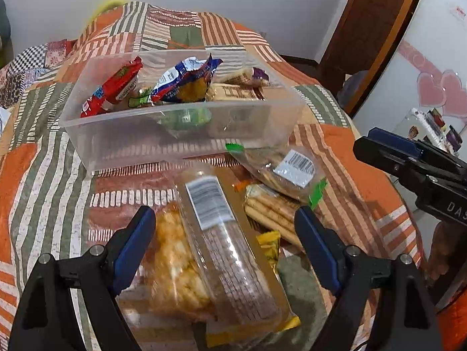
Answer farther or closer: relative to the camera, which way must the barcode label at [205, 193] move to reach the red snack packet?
farther
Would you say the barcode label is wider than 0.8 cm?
Yes.
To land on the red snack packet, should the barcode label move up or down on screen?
up
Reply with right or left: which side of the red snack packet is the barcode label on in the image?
right
